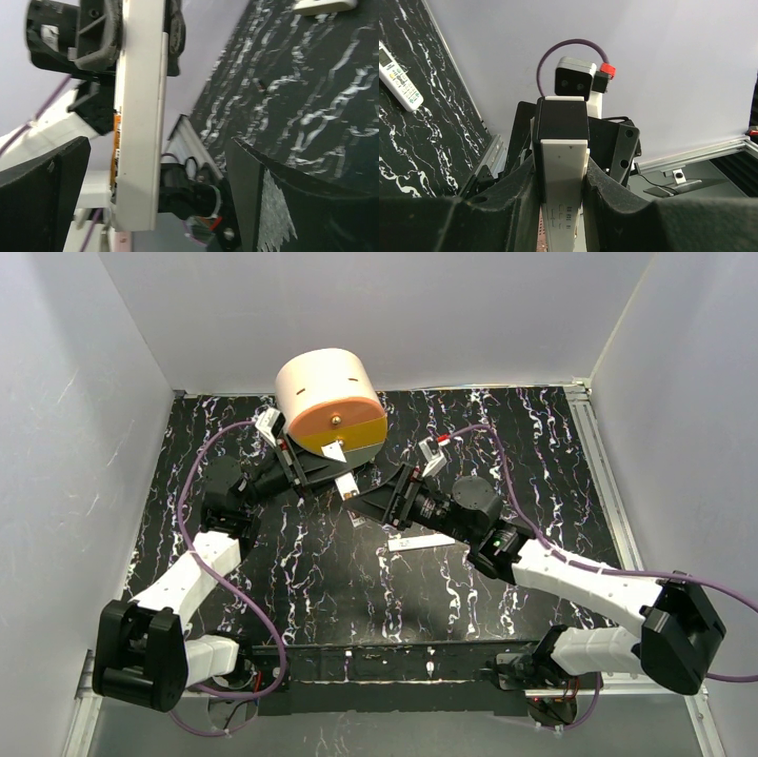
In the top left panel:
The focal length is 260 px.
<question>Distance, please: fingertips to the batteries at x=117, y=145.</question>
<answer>2.9 cm</answer>
